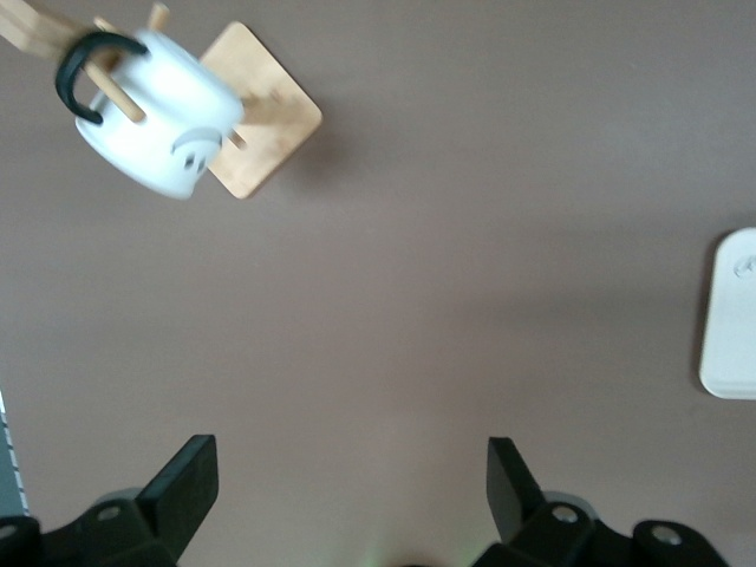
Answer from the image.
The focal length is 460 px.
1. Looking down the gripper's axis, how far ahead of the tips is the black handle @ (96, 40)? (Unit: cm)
14.2 cm.
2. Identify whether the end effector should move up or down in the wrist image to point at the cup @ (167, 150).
Up.
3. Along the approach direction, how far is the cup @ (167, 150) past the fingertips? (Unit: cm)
17.6 cm.
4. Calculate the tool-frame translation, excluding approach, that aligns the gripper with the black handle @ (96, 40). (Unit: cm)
Left: 17.1 cm; up: 20.7 cm.
